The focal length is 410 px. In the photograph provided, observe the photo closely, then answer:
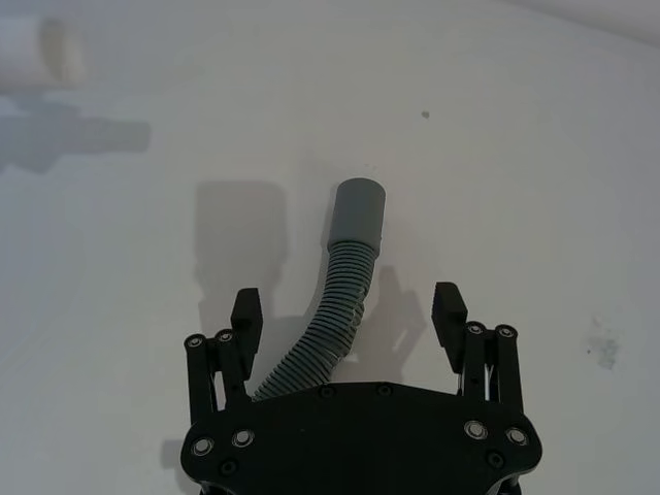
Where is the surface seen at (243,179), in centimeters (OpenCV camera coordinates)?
(-5.5, -4.2, 25.5)

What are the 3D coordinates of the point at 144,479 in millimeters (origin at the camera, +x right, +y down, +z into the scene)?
(-84, 104, 180)

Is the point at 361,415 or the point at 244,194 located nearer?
the point at 361,415

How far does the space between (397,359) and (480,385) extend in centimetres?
8.1

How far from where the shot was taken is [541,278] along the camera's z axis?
0.24 metres

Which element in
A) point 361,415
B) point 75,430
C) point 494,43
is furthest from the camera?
point 494,43

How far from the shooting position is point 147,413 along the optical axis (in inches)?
7.61

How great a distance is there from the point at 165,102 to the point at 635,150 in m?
0.33

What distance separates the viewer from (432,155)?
0.28 m

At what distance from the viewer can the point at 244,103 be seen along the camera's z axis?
274 mm

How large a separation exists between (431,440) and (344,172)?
194 mm

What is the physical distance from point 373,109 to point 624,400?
23.0 centimetres

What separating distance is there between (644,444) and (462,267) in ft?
0.39

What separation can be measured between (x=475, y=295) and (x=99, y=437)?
0.20 meters

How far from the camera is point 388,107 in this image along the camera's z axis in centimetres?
29.5

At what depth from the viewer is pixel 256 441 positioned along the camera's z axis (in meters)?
0.10

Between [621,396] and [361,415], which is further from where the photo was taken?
[621,396]

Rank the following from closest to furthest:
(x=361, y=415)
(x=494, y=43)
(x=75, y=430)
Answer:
1. (x=361, y=415)
2. (x=75, y=430)
3. (x=494, y=43)

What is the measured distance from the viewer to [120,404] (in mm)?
194

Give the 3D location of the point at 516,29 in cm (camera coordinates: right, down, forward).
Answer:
(15.1, -17.9, 32.9)

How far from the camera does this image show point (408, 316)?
0.728ft

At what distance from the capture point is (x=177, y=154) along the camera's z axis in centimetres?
25.4
